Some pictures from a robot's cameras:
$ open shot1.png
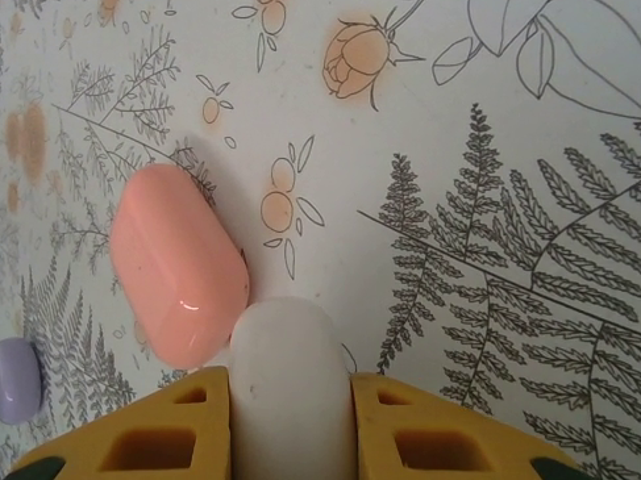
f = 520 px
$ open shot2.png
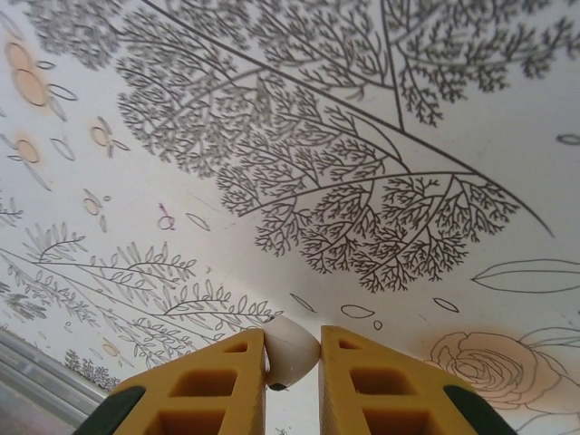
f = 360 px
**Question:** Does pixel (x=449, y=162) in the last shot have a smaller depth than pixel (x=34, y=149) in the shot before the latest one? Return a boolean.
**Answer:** True

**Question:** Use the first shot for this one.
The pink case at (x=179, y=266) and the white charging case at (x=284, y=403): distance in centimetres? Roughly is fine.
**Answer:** 7 centimeters

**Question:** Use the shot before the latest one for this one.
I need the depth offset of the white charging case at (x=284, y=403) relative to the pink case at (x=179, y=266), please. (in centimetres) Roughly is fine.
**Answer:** -6 centimeters

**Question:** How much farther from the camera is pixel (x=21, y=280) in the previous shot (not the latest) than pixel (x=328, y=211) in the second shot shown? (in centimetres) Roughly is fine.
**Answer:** 23 centimeters

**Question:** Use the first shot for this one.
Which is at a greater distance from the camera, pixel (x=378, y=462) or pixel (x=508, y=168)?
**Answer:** Pixel (x=508, y=168)

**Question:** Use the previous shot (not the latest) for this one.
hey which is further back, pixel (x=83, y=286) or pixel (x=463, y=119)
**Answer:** Pixel (x=83, y=286)

